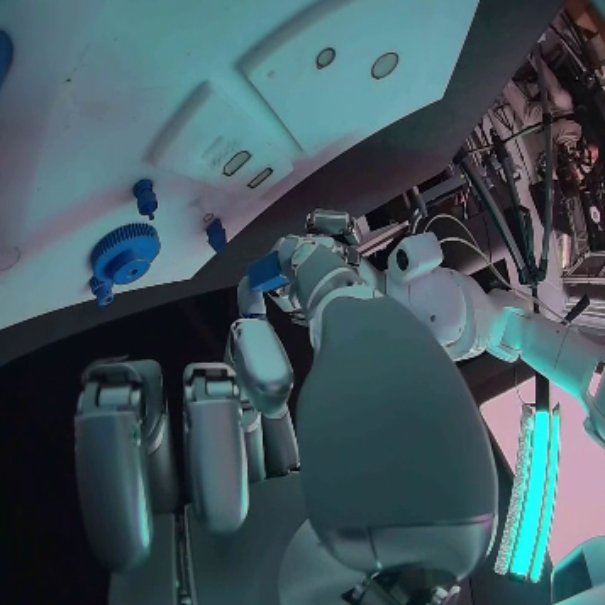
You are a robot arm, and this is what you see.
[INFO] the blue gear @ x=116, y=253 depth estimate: 14.3 centimetres
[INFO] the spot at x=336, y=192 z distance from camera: 35.4 centimetres
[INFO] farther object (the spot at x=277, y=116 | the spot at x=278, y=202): The spot at x=278, y=202
